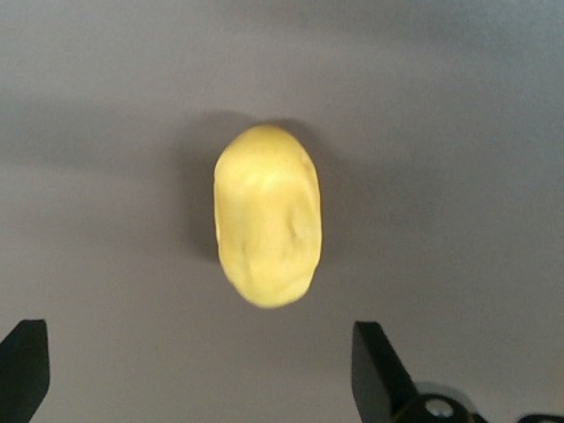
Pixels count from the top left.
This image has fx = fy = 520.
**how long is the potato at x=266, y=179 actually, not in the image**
About 8.2 cm.

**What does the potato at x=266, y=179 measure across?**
About 4.6 cm.

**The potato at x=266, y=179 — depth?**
About 20.8 cm.

